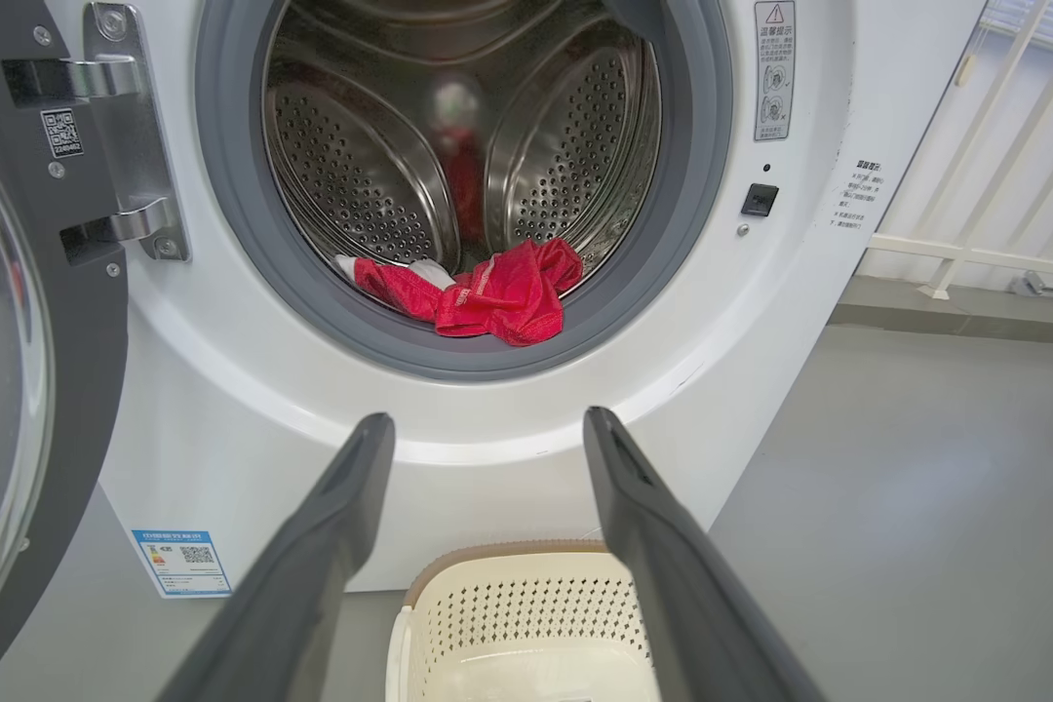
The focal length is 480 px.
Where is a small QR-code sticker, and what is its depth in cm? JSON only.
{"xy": [58, 118], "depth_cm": 20.4}
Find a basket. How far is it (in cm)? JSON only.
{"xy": [518, 622], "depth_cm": 47.1}
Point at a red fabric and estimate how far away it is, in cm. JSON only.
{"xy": [500, 300], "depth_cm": 40.4}
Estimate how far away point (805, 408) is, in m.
0.93
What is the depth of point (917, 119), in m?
0.29
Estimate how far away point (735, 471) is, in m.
0.46
